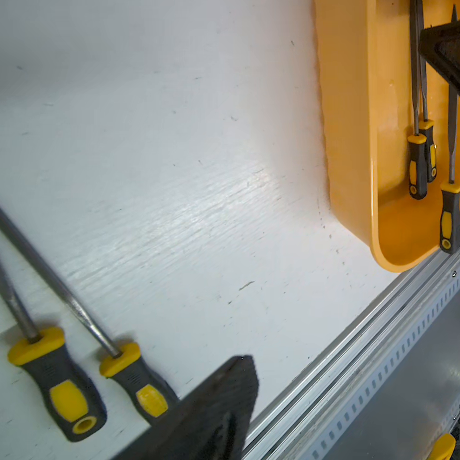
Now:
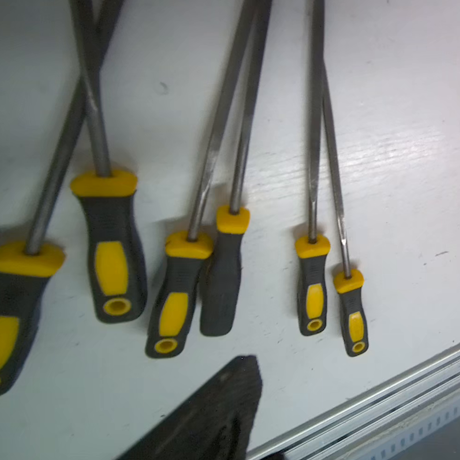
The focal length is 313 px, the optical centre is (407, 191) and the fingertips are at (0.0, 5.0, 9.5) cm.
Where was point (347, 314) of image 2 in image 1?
[133, 392]
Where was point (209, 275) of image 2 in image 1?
out of view
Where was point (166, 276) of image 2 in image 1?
out of view
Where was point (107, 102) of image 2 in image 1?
out of view
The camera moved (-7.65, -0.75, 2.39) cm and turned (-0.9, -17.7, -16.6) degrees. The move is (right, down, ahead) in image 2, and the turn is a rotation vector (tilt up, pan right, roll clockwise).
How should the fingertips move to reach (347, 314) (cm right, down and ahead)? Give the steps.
Same point in image 1: (133, 392)
Lens distortion: small
With the camera's turn undone = (133, 392) rotated by (0.9, 17.7, 16.6) degrees = (238, 290)
Disparity in x = 238 - 347 = -109 px
Pixels from centre = 238 - 407 = -169 px
Depth = (focal length × move right - pixels from centre × move ahead) / disparity = (313 × (-7.65) - (-169) × 2.39) / (-109) = (-2394.45 - (-403.91)) / (-109) = -1990.54 / (-109) = 18.3 cm
Right of the camera ≈ -3.5 cm
Down from the camera ≈ 6.7 cm
Offset = (right, down, depth) - fingertips = (-3.5, 6.7, 18.3) - (0.0, 5.0, 9.5) = (-3.5, 1.7, 8.8) cm
Is that point where the fingertips would close? no
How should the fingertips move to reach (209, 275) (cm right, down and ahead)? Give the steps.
Same point in image 1: out of view, so can't triangulate
Estimated depth ≈ 13.4 cm
Right of the camera ≈ -8.5 cm
Down from the camera ≈ 3.4 cm
Offset = (right, down, depth) - fingertips = (-8.5, 3.4, 13.4) - (0.0, 5.0, 9.5) = (-8.5, -1.6, 3.9) cm
Is that point where the fingertips would close? no
